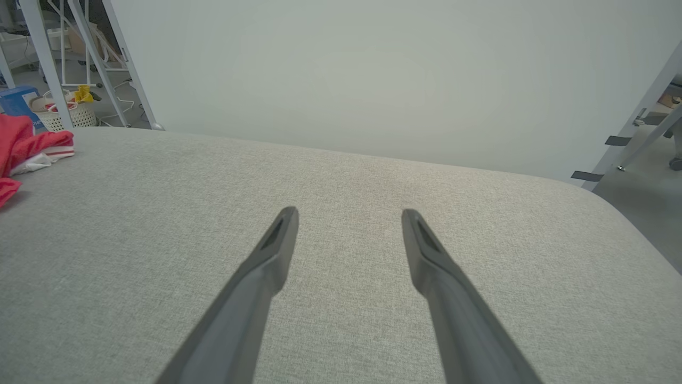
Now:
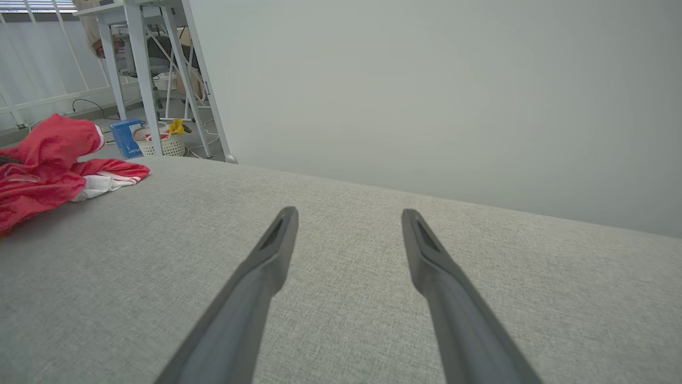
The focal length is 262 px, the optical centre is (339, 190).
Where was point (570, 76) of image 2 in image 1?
[437, 58]
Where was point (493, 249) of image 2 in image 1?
[372, 181]
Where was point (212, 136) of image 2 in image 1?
[126, 103]
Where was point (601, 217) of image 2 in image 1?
[463, 162]
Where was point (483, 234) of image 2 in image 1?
[368, 172]
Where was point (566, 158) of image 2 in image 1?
[438, 119]
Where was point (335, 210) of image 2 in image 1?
[266, 164]
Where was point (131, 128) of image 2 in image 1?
[25, 97]
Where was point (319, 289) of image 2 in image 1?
[257, 212]
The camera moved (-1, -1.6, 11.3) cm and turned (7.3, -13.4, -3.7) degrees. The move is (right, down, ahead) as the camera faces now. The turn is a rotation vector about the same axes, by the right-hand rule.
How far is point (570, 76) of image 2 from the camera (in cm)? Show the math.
Match in image 1: (437, 58)
Lens distortion: too large to triangulate
Estimated depth ≈ 36.5 cm
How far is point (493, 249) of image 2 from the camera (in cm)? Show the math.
Match in image 1: (372, 181)
Lens distortion: small
Corrected for the turn = (372, 181) rotated by (-7.3, 13.4, 3.7) degrees = (437, 219)
Shift in x = 437 - 493 = -56 px
Pixels from centre = 437 - 339 = 98 px
Depth = (focal length * move right - pixels from centre * move ahead) / shift = (262 * (-1) - 98 * 11.3) / (-56) = (-262 - 1107.4) / (-56) = -1369.4 / (-56) = 24.5 cm
